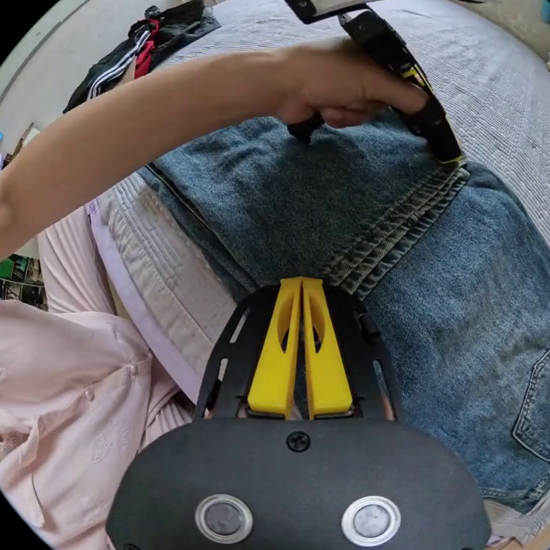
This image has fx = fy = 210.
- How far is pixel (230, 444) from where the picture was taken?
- 4.3 centimeters
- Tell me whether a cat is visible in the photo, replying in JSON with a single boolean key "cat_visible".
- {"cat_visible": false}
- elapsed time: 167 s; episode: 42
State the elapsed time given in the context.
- 167 s
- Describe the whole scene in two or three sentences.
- A pair of blue denim jeans is spread out on a light quilted cover, with a black gripper with yellow jaws in the foreground. A bare arm reaches across from the left, its hand holding another black and yellow device over the denim. Pale pink clothing is visible at the lower left, and a dark garment with white stripes and a bit of red lies at the upper left.
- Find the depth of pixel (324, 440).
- 4.2 centimeters
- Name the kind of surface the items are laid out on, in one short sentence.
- They are on what looks like a bed with a light-coloured, quilted cover.
